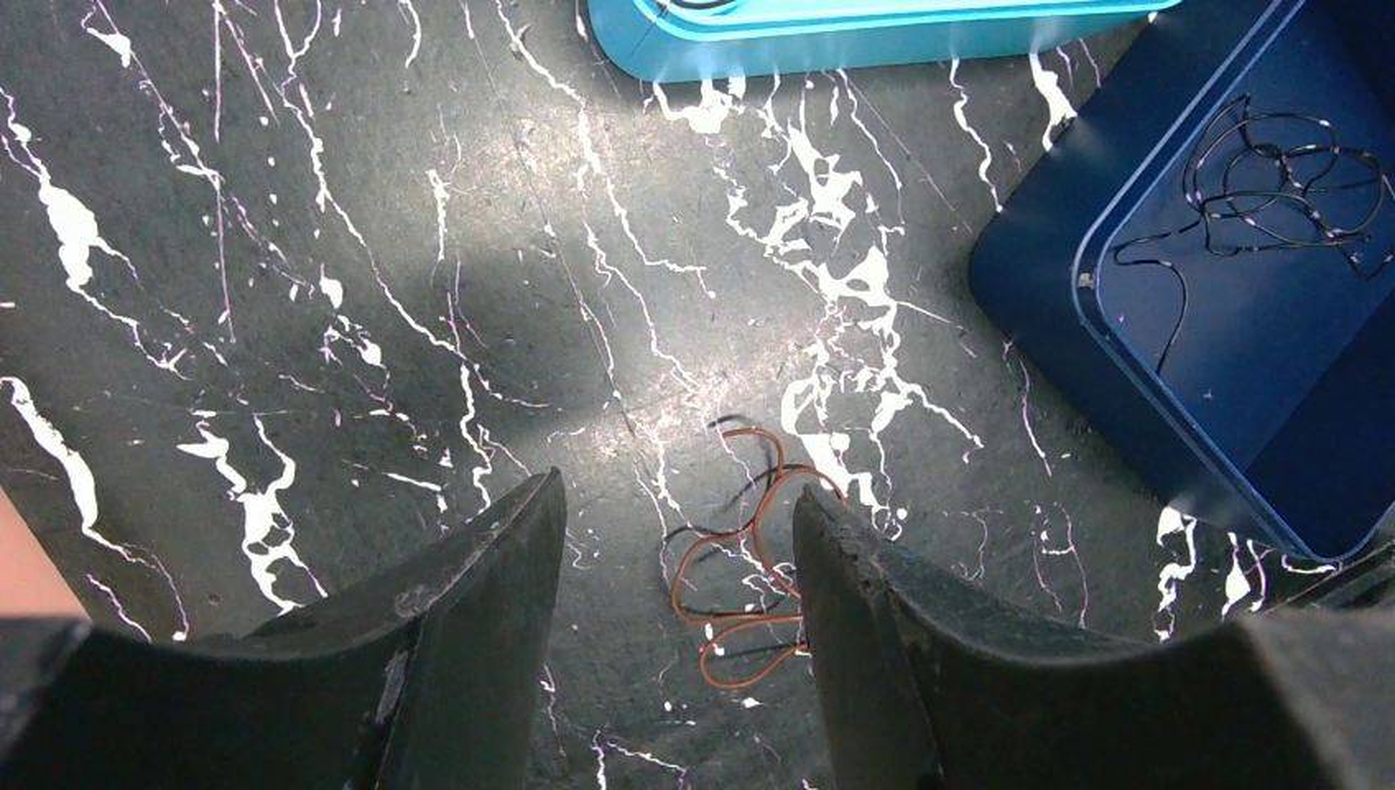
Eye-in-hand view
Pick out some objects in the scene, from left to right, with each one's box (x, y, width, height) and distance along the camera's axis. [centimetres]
1. orange wire: [670, 428, 176, 263]; 27.8 cm
2. dark blue bin: [971, 0, 424, 561]; 31.8 cm
3. black wire: [1110, 94, 285, 281]; 29.8 cm

